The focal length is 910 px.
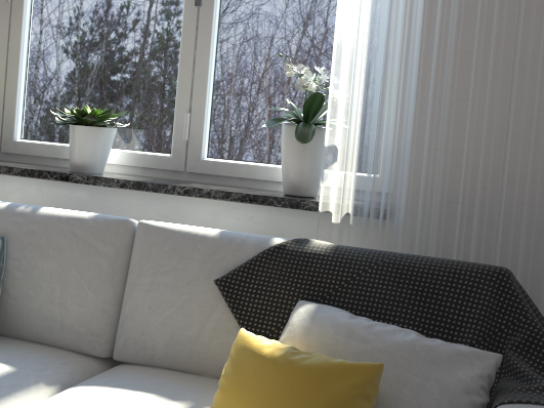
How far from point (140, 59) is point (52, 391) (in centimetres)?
134

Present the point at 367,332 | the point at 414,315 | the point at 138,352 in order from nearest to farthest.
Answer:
1. the point at 367,332
2. the point at 414,315
3. the point at 138,352

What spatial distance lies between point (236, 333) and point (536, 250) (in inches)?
33.0

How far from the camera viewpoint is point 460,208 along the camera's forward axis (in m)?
2.60

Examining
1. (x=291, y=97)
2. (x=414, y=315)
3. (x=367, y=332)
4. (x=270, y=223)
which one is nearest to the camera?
(x=367, y=332)

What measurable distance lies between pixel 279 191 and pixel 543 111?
90cm

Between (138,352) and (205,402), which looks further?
(138,352)

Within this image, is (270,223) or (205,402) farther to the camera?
(270,223)

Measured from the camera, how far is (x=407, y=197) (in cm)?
265

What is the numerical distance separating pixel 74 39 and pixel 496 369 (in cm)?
194

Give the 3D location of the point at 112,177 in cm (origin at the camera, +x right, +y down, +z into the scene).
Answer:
(-53, -9, 296)

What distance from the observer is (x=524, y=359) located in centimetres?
224

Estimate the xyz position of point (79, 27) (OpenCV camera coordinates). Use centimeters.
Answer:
(-71, -65, 327)

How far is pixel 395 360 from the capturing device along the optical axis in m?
2.11

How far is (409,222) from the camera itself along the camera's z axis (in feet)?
8.63

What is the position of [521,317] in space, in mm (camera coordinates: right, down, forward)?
(600, 271, 2280)

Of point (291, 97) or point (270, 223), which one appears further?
point (291, 97)

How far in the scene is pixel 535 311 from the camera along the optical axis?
2358 mm

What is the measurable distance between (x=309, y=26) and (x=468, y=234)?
2.97 feet

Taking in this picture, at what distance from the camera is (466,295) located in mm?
2322

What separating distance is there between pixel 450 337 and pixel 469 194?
46 cm

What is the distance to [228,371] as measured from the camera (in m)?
2.11

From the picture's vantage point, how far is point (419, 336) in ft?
7.09
